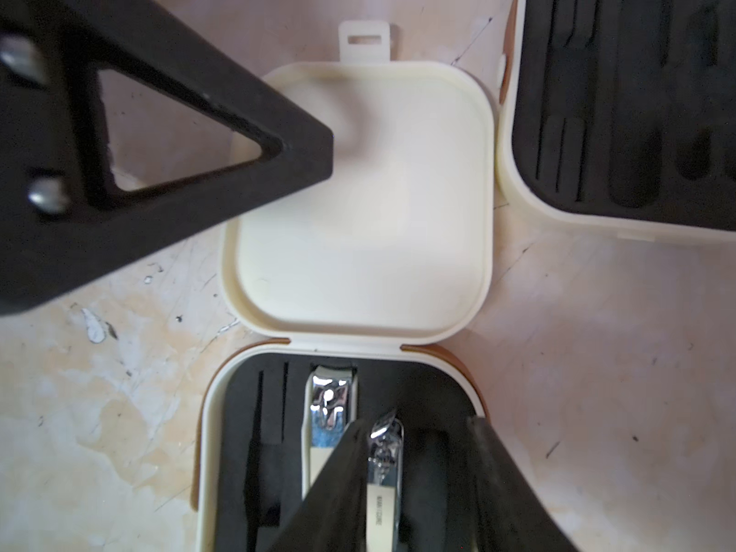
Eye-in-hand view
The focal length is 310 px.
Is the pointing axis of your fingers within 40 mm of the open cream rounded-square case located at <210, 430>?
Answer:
No
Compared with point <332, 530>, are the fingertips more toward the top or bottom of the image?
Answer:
Top
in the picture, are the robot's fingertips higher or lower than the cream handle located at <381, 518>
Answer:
Higher
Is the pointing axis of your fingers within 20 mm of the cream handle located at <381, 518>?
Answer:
No
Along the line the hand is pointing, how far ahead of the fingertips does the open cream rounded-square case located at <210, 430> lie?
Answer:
20 mm
